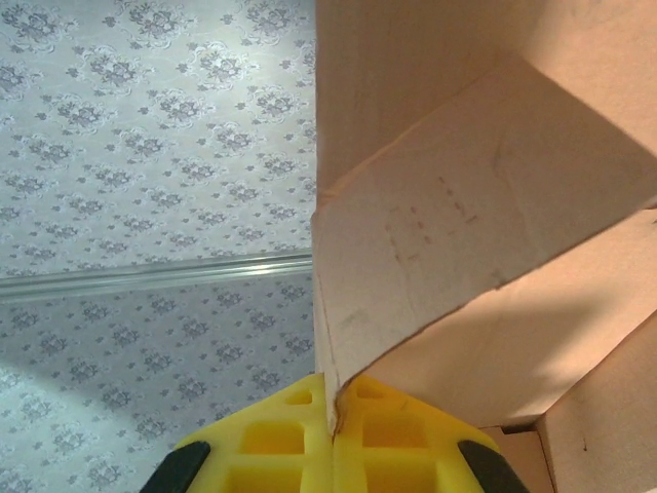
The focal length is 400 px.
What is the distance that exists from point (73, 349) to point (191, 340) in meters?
0.22

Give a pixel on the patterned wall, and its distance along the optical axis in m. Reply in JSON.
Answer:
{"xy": [154, 123], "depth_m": 0.558}

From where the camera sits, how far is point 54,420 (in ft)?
2.20

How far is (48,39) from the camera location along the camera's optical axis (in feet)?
1.48

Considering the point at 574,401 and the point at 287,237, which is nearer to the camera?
the point at 574,401

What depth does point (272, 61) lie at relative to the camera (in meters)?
0.51

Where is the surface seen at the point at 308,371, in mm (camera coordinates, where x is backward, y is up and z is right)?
(-731, -227, -39)

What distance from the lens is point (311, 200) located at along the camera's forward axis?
2.405 feet

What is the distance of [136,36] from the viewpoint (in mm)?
463

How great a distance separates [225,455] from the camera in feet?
0.20

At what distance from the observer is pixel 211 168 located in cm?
64.0

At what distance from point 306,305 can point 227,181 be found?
0.972ft

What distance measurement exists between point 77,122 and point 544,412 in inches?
24.41

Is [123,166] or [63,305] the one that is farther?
[63,305]

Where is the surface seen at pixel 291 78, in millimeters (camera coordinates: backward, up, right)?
(-532, 224, -52)

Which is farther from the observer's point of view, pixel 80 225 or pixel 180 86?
pixel 80 225

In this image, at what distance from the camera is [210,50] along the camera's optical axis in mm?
488

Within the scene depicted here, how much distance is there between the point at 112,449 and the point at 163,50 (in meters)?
0.61
